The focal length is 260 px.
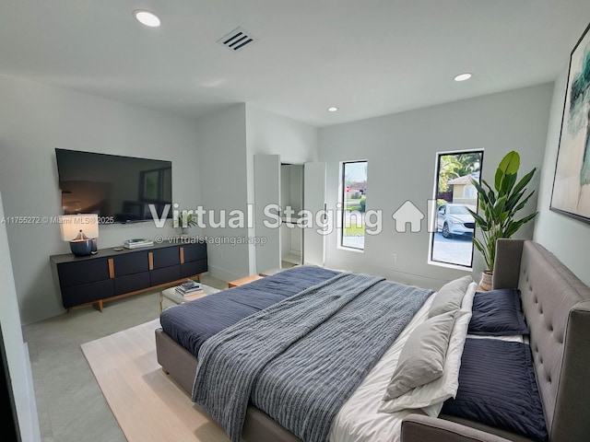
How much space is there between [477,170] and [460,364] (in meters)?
3.15

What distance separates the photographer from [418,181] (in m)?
3.88

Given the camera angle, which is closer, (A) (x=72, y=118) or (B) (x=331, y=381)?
(B) (x=331, y=381)

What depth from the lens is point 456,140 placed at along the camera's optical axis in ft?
11.6

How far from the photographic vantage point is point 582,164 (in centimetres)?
156

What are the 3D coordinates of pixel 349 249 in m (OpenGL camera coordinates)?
(1.02, -0.52, -4.80)

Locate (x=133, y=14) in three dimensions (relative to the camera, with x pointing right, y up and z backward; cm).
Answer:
(-113, 145, -181)

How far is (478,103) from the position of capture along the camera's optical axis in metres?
3.34

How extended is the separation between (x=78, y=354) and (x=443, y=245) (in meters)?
4.56

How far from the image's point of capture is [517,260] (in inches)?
81.4

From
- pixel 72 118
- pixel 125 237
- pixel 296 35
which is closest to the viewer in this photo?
pixel 296 35

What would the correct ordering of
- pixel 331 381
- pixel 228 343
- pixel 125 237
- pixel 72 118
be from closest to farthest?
pixel 331 381 → pixel 228 343 → pixel 72 118 → pixel 125 237

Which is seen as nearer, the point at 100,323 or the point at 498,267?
the point at 498,267

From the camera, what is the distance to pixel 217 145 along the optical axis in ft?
13.7

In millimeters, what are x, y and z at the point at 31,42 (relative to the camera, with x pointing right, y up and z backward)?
(-2190, 1485, -2152)

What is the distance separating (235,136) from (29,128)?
91.0 inches

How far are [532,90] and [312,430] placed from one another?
4.06 metres

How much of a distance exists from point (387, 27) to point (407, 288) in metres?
2.18

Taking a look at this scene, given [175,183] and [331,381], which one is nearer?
[331,381]

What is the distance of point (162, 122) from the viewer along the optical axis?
403cm

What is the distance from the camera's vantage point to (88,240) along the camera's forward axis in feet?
10.5

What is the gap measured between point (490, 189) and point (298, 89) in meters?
2.61

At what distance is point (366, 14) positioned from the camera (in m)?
1.81
